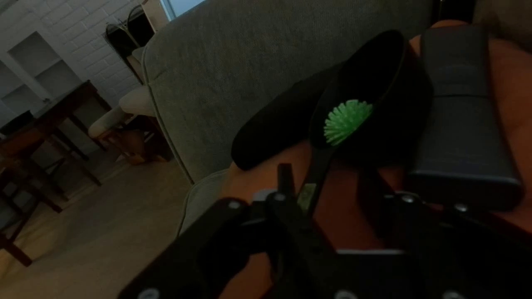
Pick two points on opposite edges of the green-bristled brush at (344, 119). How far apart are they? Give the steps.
Real span ≈ 3.4 cm
Edge pixels: (326, 138), (362, 101)
Span in the image = sqrt((362 - 326)^2 + (138 - 101)^2) = 52 px
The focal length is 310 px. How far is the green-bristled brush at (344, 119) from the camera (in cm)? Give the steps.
Distance = focal length * real span / span in the image = 310 * 3.4 / 52 = 20.3 cm
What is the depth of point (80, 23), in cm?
222.9
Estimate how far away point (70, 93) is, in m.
2.218
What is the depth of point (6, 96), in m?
2.604
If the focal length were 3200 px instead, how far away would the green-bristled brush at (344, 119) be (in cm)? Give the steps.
Distance = focal length * real span / span in the image = 3200 * 3.4 / 52 = 209.2 cm
